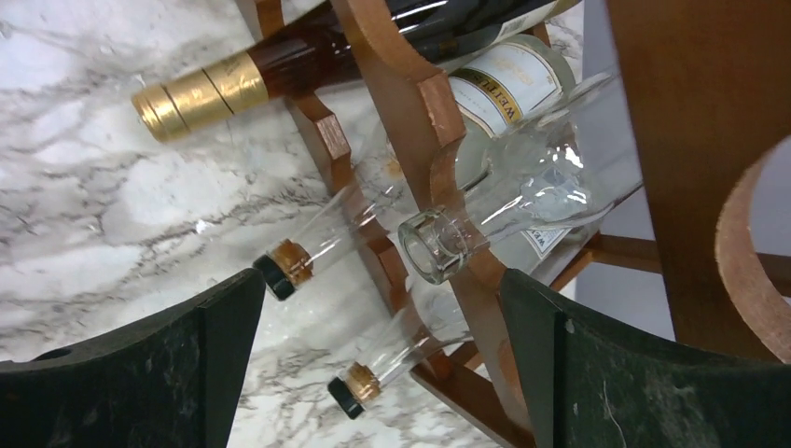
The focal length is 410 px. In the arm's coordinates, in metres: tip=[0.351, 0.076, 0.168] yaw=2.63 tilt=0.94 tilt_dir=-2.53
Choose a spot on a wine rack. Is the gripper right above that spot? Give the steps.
Wine rack: pixel (728, 308)
Where the gripper would land: (305, 252)
Gap right in the image: about 0.049 m
Gap up in the image: about 0.001 m
Image right, in the arm's axes = (cos(yaw), sin(yaw)) = (cos(2.63), sin(2.63)) = (-0.872, 0.490)
Image up, in the arm's axes = (-sin(yaw), cos(yaw)) = (-0.490, -0.872)
Move = gap right * image right + gap up * image up = 0.049 * (-0.872, 0.490) + 0.001 * (-0.490, -0.872) = (-0.043, 0.023) m
New position = tip + move = (0.351, 0.076) + (-0.043, 0.023) = (0.308, 0.099) m
Length of the move = sqrt((-0.043)^2 + 0.023^2) = 0.049 m
Lined up (within 0.02 m)? 0.049 >= 0.02, so no
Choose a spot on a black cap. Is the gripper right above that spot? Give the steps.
Black cap: pixel (341, 394)
Where the gripper would land: (305, 252)
Gap right in the image: about 0.023 m
Gap up in the image: about -0.092 m
Image right, in the arm's axes = (cos(yaw), sin(yaw)) = (cos(2.63), sin(2.63)) = (-0.872, 0.490)
Image up, in the arm's axes = (-sin(yaw), cos(yaw)) = (-0.490, -0.872)
Move = gap right * image right + gap up * image up = 0.023 * (-0.872, 0.490) + (-0.092) * (-0.490, -0.872) = (0.025, 0.091) m
New position = tip + move = (0.351, 0.076) + (0.025, 0.091) = (0.376, 0.167) m
Length of the move = sqrt(0.025^2 + 0.091^2) = 0.094 m
Lined up (within 0.02 m)? 0.094 >= 0.02, so no
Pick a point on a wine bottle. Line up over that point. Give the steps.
Wine bottle: pixel (300, 60)
Where the gripper would land: (305, 252)
Gap right in the image: about 0.000 m
Gap up in the image: about 0.108 m
Image right, in the arm's axes = (cos(yaw), sin(yaw)) = (cos(2.63), sin(2.63)) = (-0.872, 0.490)
Image up, in the arm's axes = (-sin(yaw), cos(yaw)) = (-0.490, -0.872)
Move = gap right * image right + gap up * image up = 0.000 * (-0.872, 0.490) + 0.108 * (-0.490, -0.872) = (-0.053, -0.094) m
New position = tip + move = (0.351, 0.076) + (-0.053, -0.094) = (0.298, -0.018) m
Length of the move = sqrt((-0.053)^2 + (-0.094)^2) = 0.108 m
Lined up to begin with (within 0.02 m)? 0.108 >= 0.02, so no
